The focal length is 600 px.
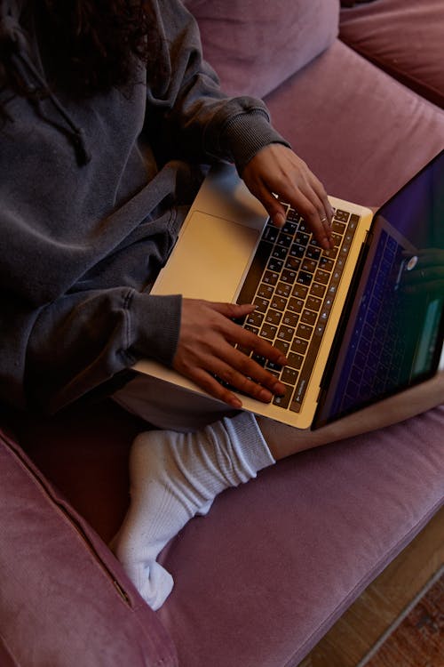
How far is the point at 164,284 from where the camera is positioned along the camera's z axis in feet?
2.63

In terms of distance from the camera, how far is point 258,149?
82cm

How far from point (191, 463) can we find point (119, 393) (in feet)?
0.44

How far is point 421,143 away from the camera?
1107 mm

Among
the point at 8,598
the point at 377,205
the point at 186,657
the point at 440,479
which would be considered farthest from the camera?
the point at 377,205

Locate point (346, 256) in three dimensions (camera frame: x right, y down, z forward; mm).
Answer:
(174, -107, 839)

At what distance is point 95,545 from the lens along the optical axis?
0.71 meters

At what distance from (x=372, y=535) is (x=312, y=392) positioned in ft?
0.79

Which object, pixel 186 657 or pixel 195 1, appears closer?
pixel 186 657

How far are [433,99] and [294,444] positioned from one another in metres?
0.82

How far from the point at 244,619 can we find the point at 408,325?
1.37 ft

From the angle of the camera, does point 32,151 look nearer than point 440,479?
Yes

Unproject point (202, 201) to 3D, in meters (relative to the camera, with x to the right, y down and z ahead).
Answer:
(-0.03, -0.19, 0.85)

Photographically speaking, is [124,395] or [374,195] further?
[374,195]

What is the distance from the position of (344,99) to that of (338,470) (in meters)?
0.70

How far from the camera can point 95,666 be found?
1.97ft

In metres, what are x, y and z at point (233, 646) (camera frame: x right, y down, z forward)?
(0.01, 0.38, 0.74)

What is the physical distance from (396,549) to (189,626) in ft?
1.00

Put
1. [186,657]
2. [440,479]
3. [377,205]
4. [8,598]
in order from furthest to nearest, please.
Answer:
[377,205] > [440,479] > [186,657] > [8,598]

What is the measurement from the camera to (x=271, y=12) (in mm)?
1037

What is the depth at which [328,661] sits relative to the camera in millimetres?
1073

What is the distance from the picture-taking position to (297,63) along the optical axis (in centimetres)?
112

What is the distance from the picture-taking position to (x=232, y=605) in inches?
30.1
